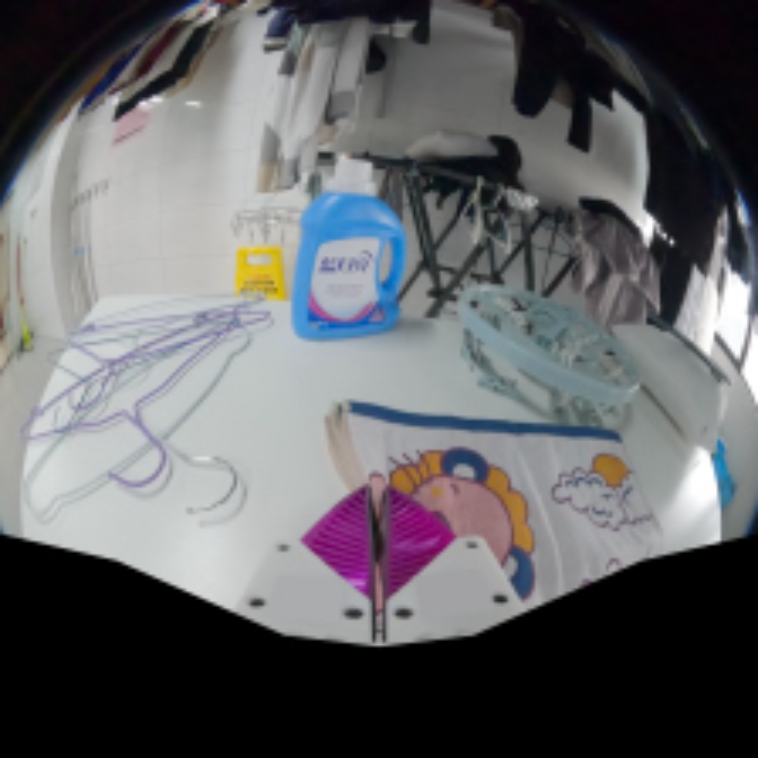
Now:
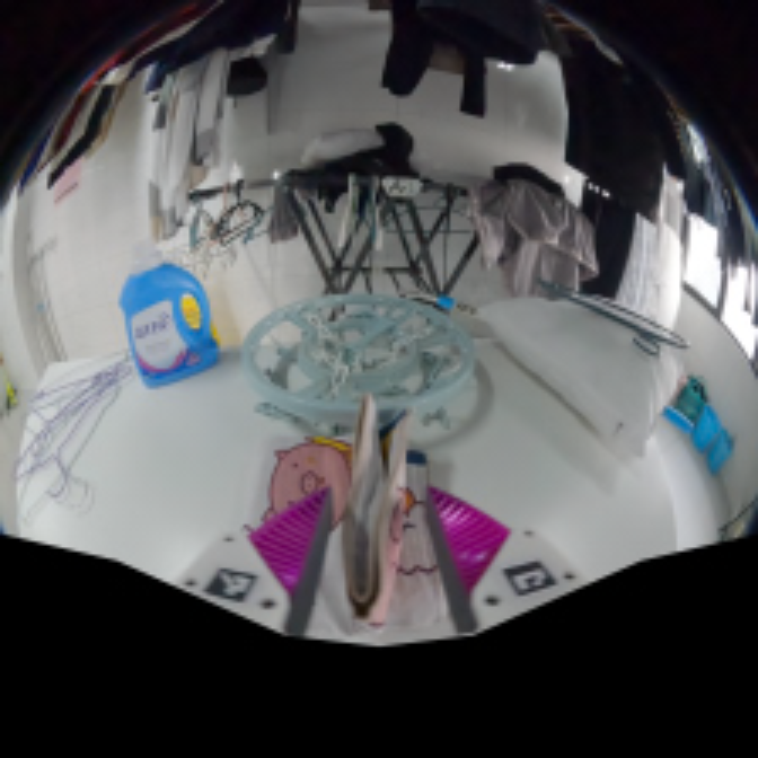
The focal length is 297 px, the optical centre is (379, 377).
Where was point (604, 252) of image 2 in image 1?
[665, 294]
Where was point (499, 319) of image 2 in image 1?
[630, 339]
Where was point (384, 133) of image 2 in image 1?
[498, 145]
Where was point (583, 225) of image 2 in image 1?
[654, 267]
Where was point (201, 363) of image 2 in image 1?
[383, 323]
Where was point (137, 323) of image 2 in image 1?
[326, 252]
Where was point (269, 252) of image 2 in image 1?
hidden
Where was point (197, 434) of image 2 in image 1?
[421, 400]
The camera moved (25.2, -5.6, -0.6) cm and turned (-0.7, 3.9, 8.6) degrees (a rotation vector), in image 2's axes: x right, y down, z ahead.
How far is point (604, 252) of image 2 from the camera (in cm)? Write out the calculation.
In image 1: (665, 294)
Lens distortion: too large to triangulate
Depth ≈ 91.8 cm
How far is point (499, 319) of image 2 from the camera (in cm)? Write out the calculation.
In image 1: (630, 339)
Lens distortion: too large to triangulate
Depth ≈ 45.6 cm
